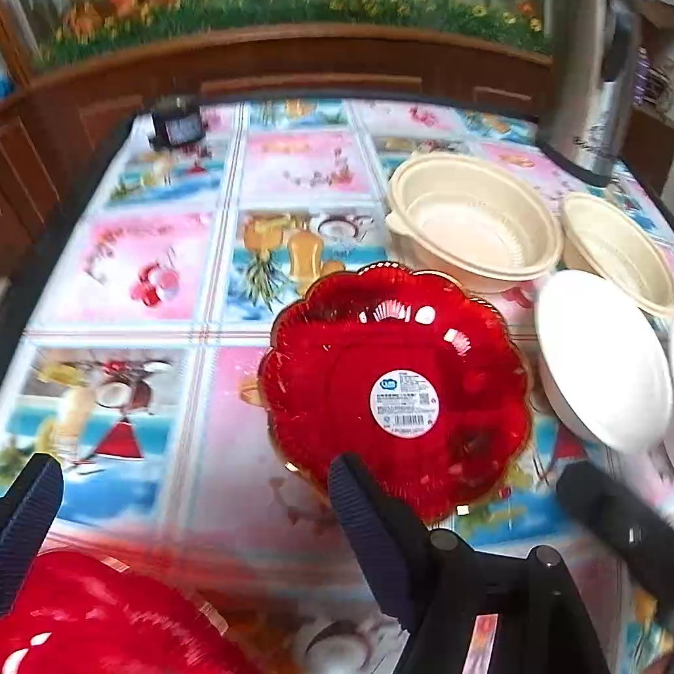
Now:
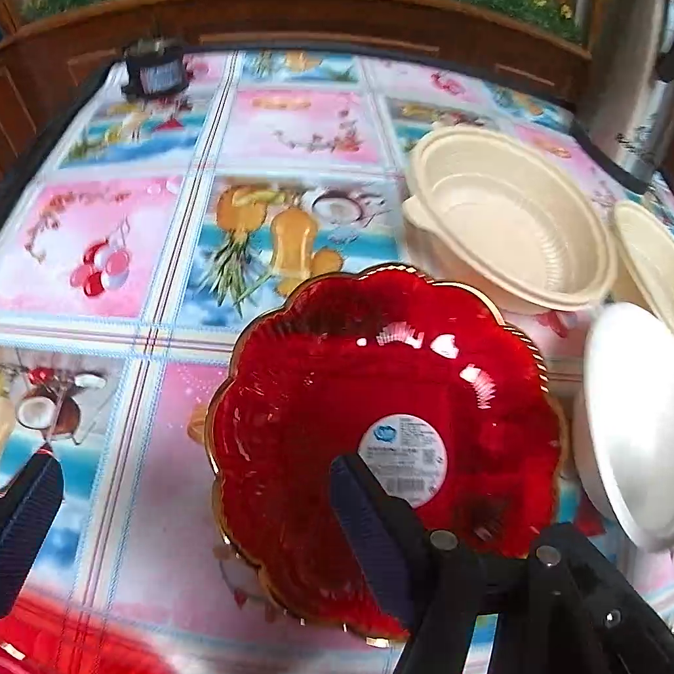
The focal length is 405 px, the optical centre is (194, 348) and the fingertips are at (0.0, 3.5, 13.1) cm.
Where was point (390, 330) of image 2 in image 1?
[384, 309]
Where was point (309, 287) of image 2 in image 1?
[319, 285]
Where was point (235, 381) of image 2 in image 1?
[272, 358]
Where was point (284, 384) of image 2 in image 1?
[310, 357]
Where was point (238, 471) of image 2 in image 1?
[284, 422]
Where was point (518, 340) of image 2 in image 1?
[486, 310]
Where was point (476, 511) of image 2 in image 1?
[466, 436]
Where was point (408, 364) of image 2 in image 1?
[401, 334]
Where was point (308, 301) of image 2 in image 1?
[320, 295]
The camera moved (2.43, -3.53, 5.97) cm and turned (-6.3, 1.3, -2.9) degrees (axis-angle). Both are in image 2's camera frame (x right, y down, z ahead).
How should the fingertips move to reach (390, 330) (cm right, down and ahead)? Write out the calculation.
Same point in image 1: (384, 309)
Lens distortion: significant, but it mostly cancels in the depth
Without the rotation = (384, 309) rotated by (6.3, -1.3, 2.9) degrees = (379, 274)
Disparity in y = 274 - 330 = -56 px
Pixels from centre = 274 - 348 = -74 px
Depth = (focal length × move down - pixels from centre × move ahead) / disparity = (405 × (-3.53) - (-74) × 5.97) / (-56) = (-1429.65 - (-441.78)) / (-56) = -987.87 / (-56) = 17.6 cm
Right of the camera ≈ 9.3 cm
Down from the camera ≈ -0.8 cm
Offset = (right, down, depth) - fingertips = (9.3, -0.8, 17.6) - (0.0, 3.5, 13.1) = (9.3, -4.3, 4.5) cm
Between the fingers? no
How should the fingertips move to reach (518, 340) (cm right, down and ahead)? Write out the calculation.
Same point in image 1: (486, 310)
Lens distortion: too large to triangulate
Estimated depth ≈ 14.3 cm
Right of the camera ≈ 15.1 cm
Down from the camera ≈ -0.4 cm
Offset = (right, down, depth) - fingertips = (15.1, -0.4, 14.3) - (0.0, 3.5, 13.1) = (15.1, -3.9, 1.2) cm
Between the fingers? no
